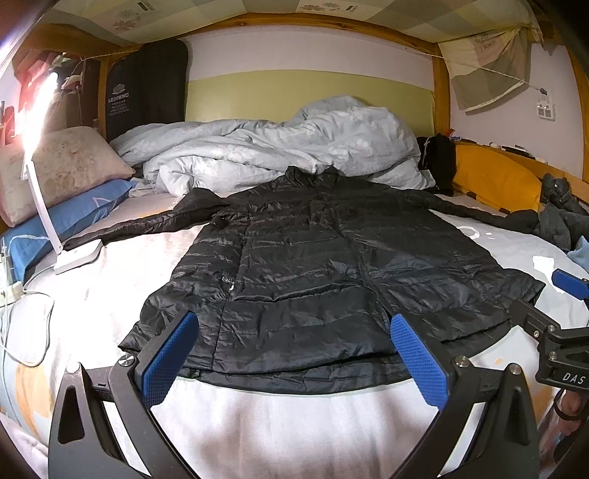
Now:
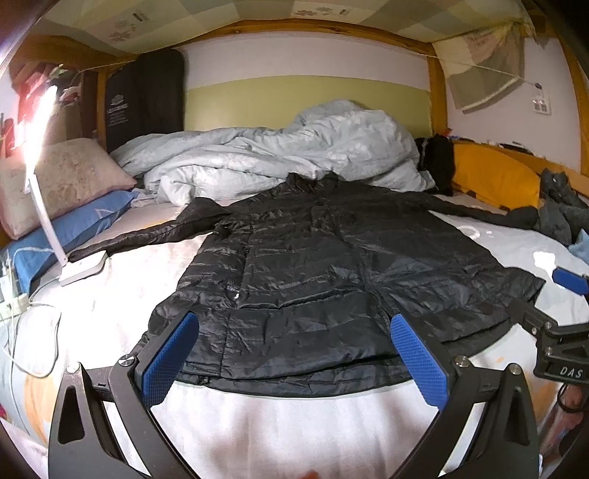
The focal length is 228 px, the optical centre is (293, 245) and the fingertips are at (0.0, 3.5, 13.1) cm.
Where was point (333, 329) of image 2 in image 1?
[330, 325]
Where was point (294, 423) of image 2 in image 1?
[288, 421]
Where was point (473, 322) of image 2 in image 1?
[473, 323]
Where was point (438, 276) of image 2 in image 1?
[438, 274]
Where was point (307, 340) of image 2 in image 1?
[303, 335]
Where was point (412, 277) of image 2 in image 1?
[411, 274]
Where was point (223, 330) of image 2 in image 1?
[217, 322]
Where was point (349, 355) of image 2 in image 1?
[346, 351]
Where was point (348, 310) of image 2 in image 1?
[345, 305]
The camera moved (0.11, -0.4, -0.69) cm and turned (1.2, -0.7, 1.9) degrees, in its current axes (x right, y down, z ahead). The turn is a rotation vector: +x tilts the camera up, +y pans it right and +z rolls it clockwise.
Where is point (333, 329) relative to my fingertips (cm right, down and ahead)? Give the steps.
Same point in image 1: (330, 325)
Lens distortion: small
Corrected for the turn = (330, 325) rotated by (-1.2, 0.7, -1.9) degrees = (336, 329)
Parallax in x = 336 − 333 = 3 px, too small to triangulate
Estimated depth ≈ 21.1 cm
Right of the camera ≈ 3.9 cm
Down from the camera ≈ 8.3 cm
From the fingertips = (right, down, depth) − fingertips = (3.9, 8.3, 21.1) − (0.0, 3.5, 13.1) = (3.9, 4.8, 8.0) cm
Between the fingers? no
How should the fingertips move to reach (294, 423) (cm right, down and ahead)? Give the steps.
Same point in image 1: (288, 421)
Lens distortion: too large to triangulate
Estimated depth ≈ 14.2 cm
Right of the camera ≈ 0.0 cm
Down from the camera ≈ 14.3 cm
From the fingertips = (right, down, depth) − fingertips = (0.0, 14.3, 14.2) − (0.0, 3.5, 13.1) = (0.0, 10.8, 1.1) cm
Between the fingers? no
